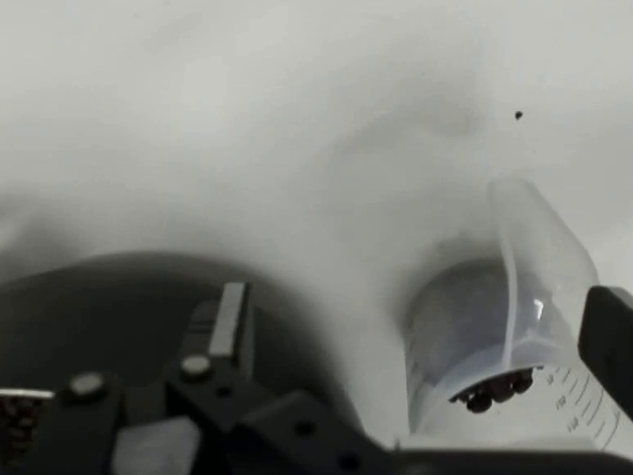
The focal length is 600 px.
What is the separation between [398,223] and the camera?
0.902ft

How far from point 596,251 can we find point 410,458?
0.721 feet

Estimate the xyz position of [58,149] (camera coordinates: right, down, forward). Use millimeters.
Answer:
(-114, -39, 262)

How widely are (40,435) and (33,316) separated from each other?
6.15 inches

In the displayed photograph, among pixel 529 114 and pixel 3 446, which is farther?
pixel 3 446

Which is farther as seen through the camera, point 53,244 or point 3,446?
point 3,446

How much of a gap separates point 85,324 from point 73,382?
13.6 centimetres

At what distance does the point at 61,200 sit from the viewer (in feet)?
0.90

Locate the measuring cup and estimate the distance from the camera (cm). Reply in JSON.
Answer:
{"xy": [465, 319], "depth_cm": 25.0}

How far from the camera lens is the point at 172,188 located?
0.27 meters

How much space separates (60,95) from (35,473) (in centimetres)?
20.1

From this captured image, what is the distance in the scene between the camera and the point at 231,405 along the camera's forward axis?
103mm

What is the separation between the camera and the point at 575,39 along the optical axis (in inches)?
9.21

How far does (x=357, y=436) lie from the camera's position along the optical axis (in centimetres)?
9.0

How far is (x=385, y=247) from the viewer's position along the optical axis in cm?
28.1

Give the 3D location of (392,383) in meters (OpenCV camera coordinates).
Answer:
(0.040, 0.077, 0.319)

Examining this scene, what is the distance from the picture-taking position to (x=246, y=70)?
243 mm

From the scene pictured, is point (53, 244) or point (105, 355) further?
point (53, 244)
